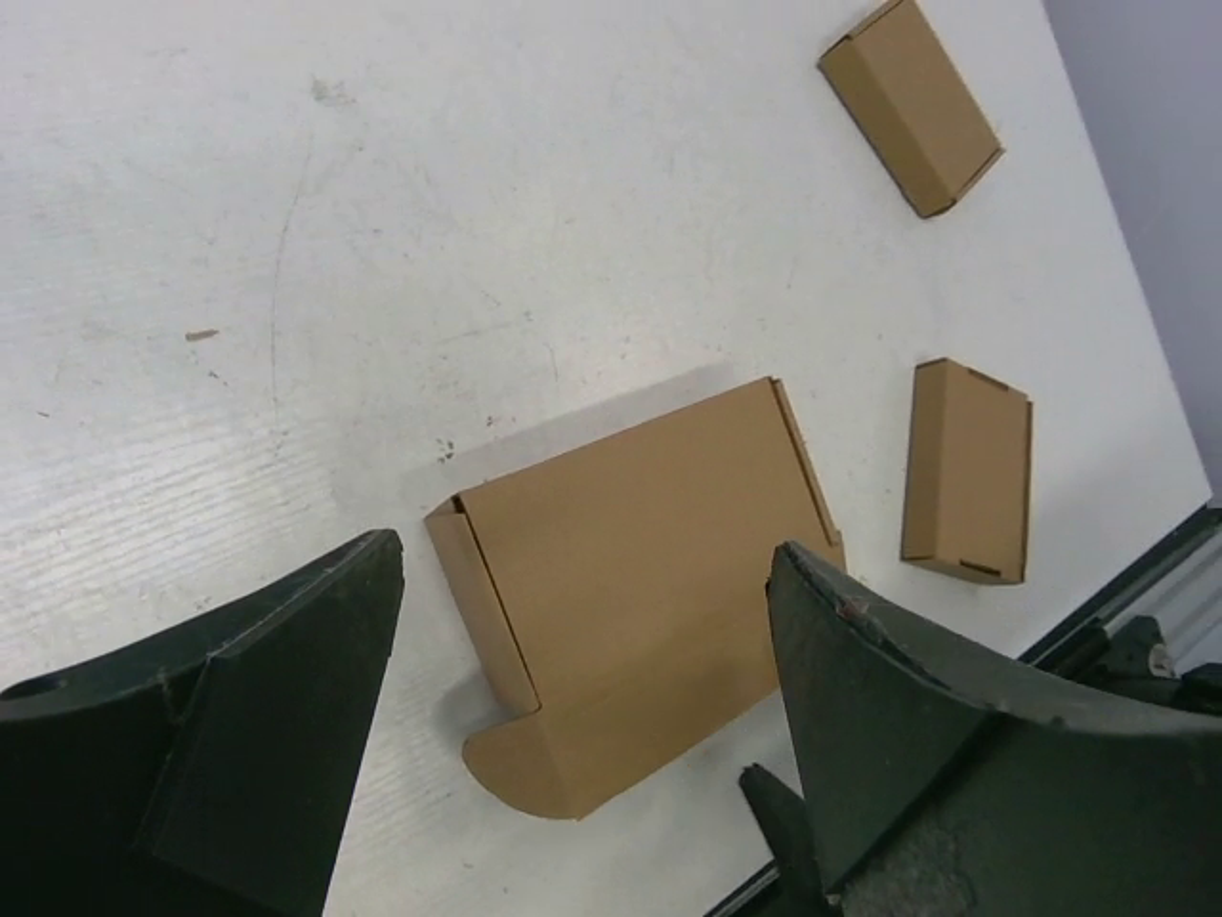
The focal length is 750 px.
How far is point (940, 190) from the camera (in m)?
0.50
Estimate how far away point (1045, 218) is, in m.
0.59
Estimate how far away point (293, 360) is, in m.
0.32
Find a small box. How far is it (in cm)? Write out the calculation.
Location: (969, 440)
Endpoints: (962, 578), (977, 370)
Span in pixels = sqrt((977 - 962)**2 + (578 - 370)**2) = 209 px
Physical span ~ 13.5 cm
Distance = focal length * physical span / span in pixels = 750 * 13.5 / 209 = 48.4 cm
